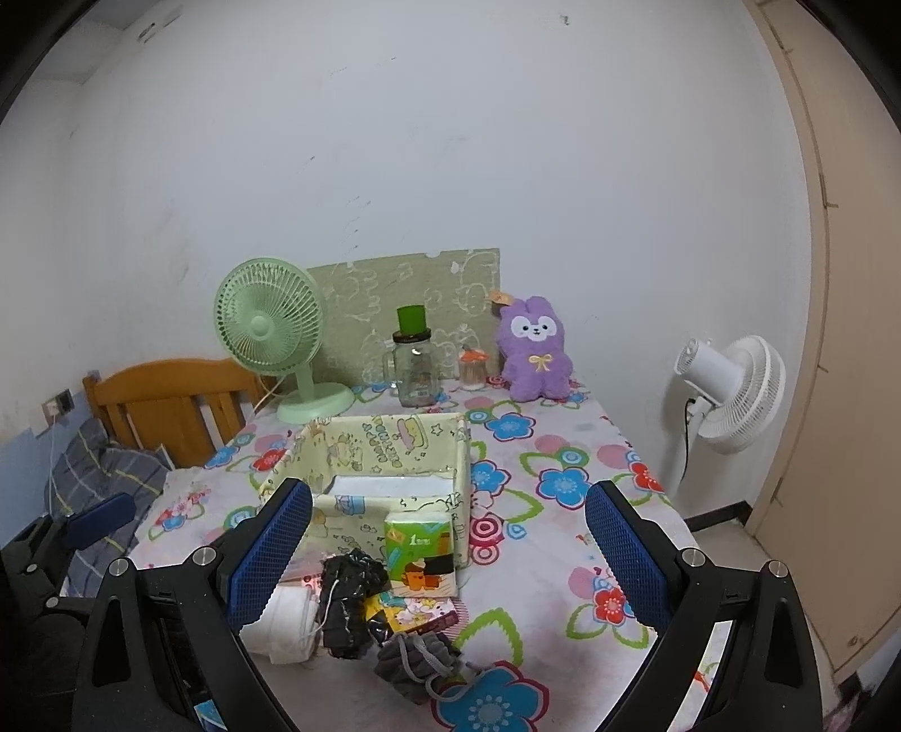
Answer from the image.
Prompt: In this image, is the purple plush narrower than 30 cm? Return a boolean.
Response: True

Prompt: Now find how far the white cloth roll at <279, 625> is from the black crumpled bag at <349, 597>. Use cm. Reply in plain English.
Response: They're about 8.2 cm apart.

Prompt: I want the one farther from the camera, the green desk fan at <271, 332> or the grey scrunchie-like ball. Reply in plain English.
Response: The more distant is the green desk fan.

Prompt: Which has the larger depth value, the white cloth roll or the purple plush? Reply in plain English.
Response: My answer is the purple plush.

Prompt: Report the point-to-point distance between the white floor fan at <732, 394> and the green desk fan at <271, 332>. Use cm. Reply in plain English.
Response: I get 92.5 cm.

